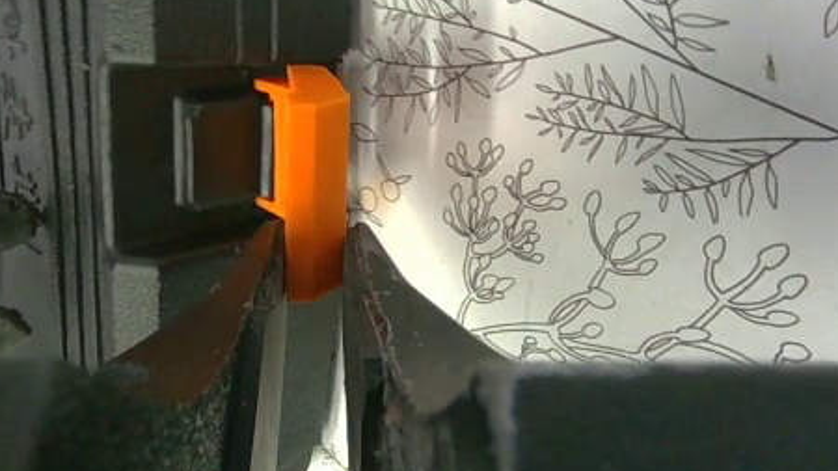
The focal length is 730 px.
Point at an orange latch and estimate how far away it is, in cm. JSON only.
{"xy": [310, 101], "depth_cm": 13.9}
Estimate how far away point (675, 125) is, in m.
0.130
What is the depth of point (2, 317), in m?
0.165
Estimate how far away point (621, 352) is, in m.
0.144
